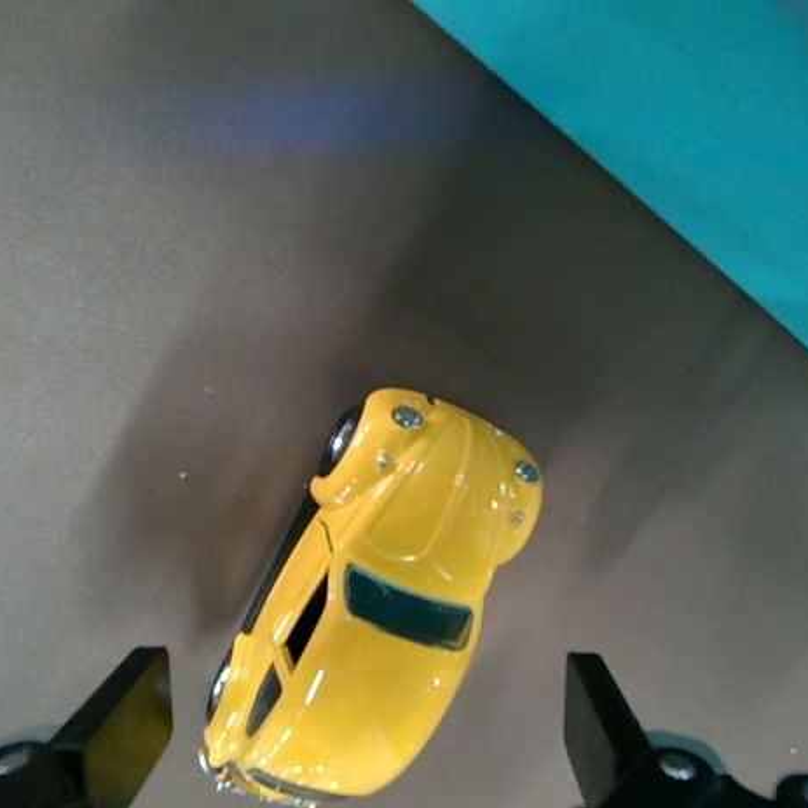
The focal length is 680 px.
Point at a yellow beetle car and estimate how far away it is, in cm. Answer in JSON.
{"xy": [337, 679], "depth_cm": 13.5}
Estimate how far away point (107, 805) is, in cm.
12.0
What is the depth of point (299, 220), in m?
0.140
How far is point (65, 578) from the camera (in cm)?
15.4
